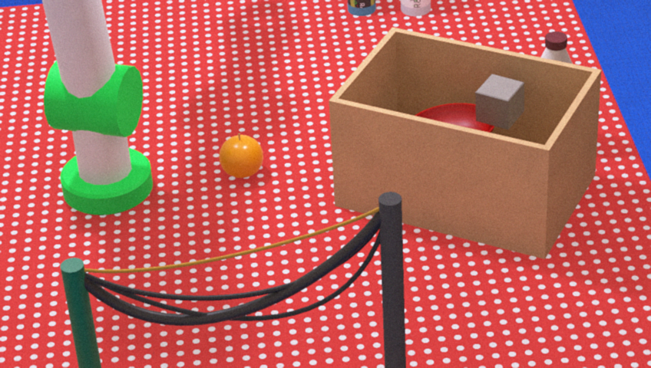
The z-distance from the camera to the block @ (500, 101) is 7.1 ft.
Relative to the camera, the point at (366, 194) sits at a depth of 7.2 ft.
Taking depth into account, the block @ (500, 101) and the point at (366, 194) are 0.7 ft apart.
From the viewpoint of this photo, the point at (349, 313) is 6.7 ft away.
The point at (68, 197) has a depth from the camera of 7.4 ft.
The point at (649, 54) lies at a distance from the point at (549, 231) of about 6.3 ft.
The depth gap between the point at (625, 135) and the farther point at (649, 54) is 5.2 ft.
The depth at the point at (549, 231) is 6.9 ft.
